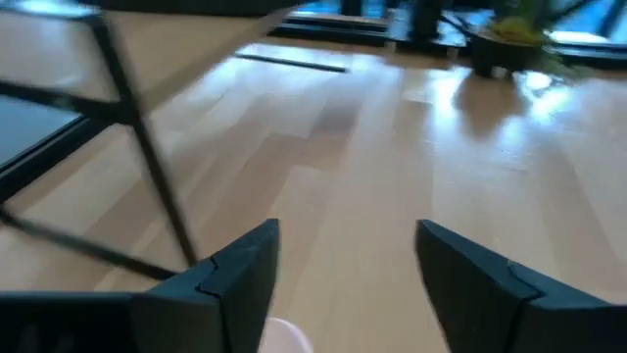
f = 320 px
the surface at (341, 25) range from camera (millimeters)	616
the surface at (467, 70) range from camera (millimeters)	517
the surface at (606, 151) range from camera (millimeters)	356
the surface at (506, 241) range from camera (millimeters)	260
